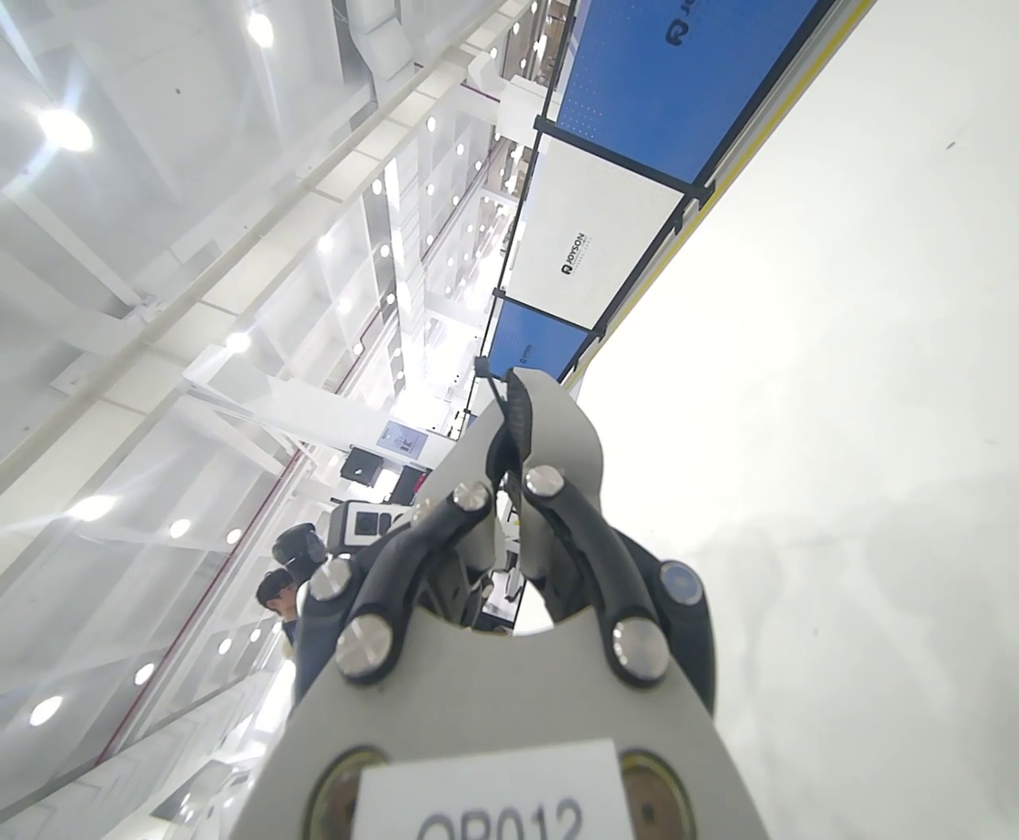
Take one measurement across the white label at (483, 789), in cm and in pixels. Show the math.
True span ≈ 3.4 cm
Edges: (359, 789), (622, 789)
Span in the image = 622 - 359 = 263 px
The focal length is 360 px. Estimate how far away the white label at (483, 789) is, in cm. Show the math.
Depth = focal length * true span / span in the image = 360 * 3.4 / 263 = 4.7 cm
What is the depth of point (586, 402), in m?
0.647
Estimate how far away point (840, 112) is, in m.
0.269
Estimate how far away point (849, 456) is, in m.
0.166
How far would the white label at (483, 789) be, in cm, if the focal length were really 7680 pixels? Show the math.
Depth = focal length * true span / span in the image = 7680 * 3.4 / 263 = 99.3 cm
